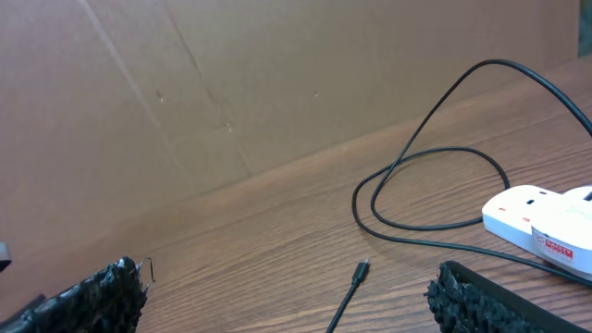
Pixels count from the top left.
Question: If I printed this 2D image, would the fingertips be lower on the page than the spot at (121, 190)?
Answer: yes

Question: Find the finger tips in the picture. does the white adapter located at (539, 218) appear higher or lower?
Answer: higher

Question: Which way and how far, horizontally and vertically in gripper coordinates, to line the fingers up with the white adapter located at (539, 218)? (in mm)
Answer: right by 205 / down by 72

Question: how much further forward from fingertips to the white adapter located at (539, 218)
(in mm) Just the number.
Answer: 136

